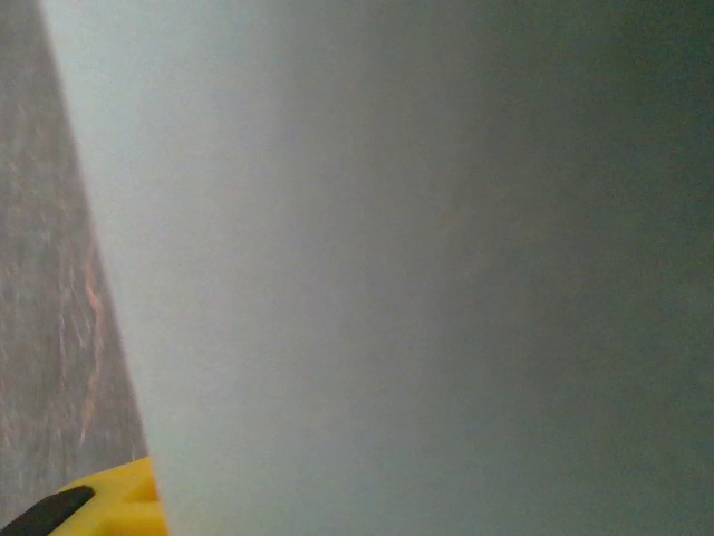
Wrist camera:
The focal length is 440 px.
Operator: how far away is the spot at (85, 212) from the camera in this shot
No need to be exact.
Robot: roughly 12 in
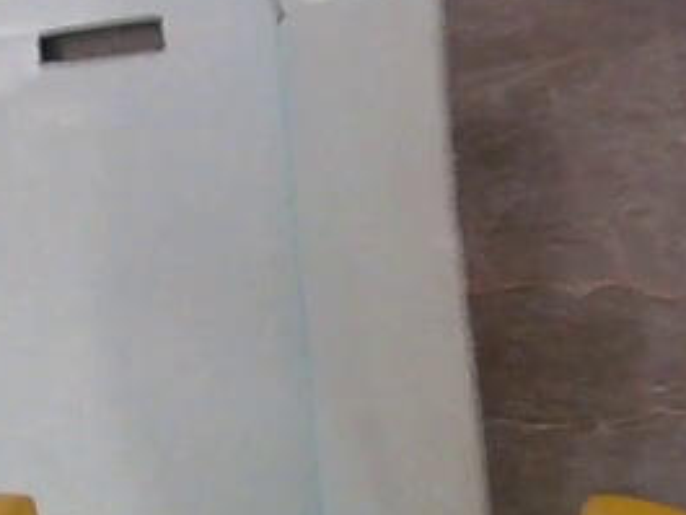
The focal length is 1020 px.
Operator: how far away is the spot at (353, 166) from the camera in this shot
No need to be exact.
Robot: roughly 6 in
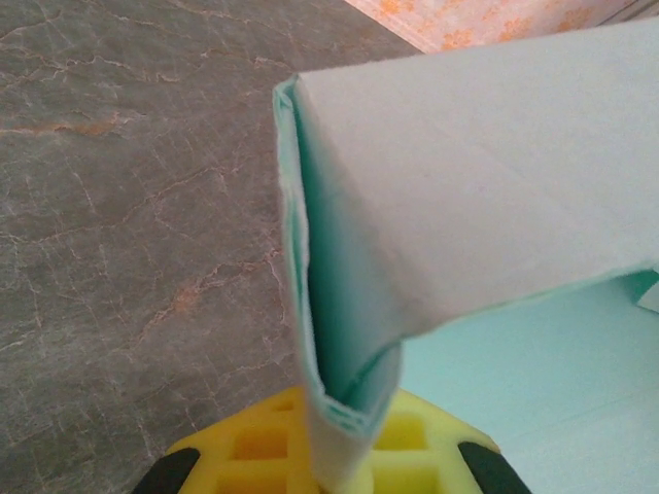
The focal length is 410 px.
Operator: how far away is the spot at (532, 82) from the camera in this shot
No need to be exact.
Robot: roughly 3 in
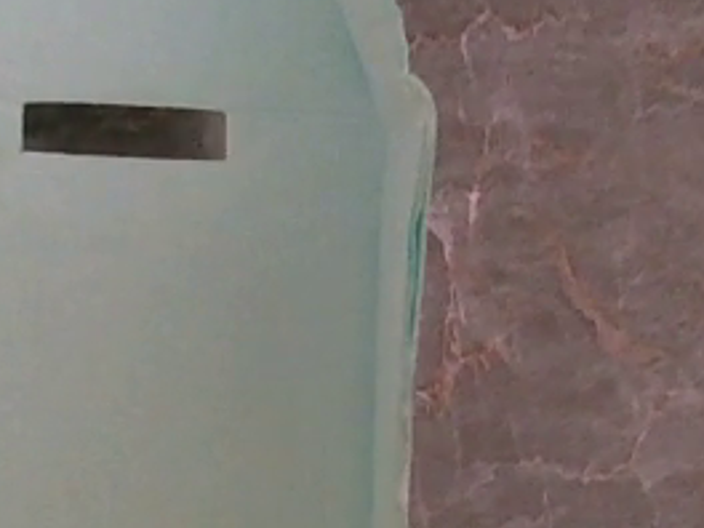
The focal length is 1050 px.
Operator: how far away is the spot at (428, 497) from the camera in this shot
No need to be exact.
Robot: roughly 6 in
